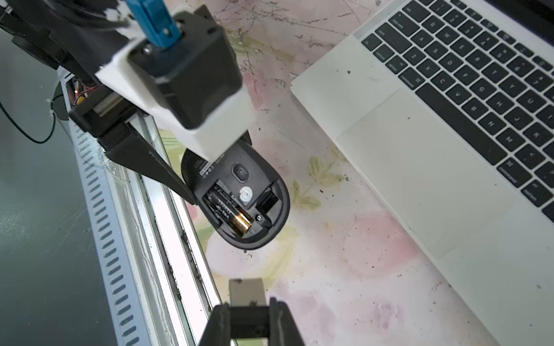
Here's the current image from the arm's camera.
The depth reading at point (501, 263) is 26.5 centimetres.
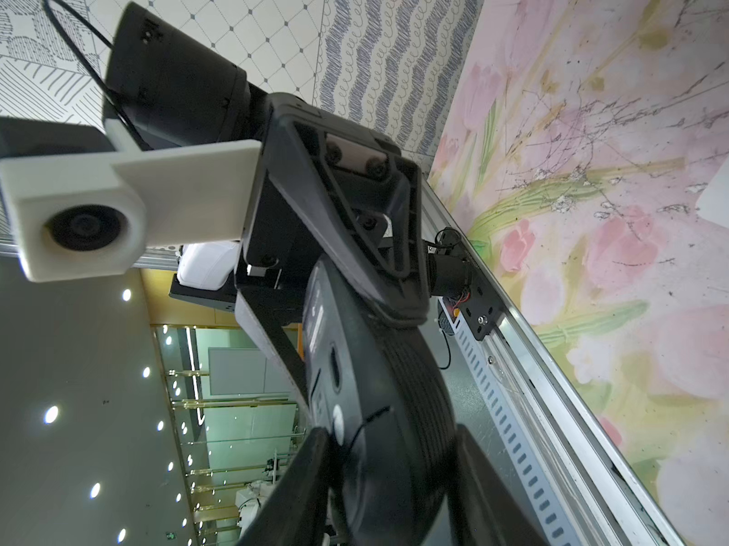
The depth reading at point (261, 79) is 55.7 centimetres.
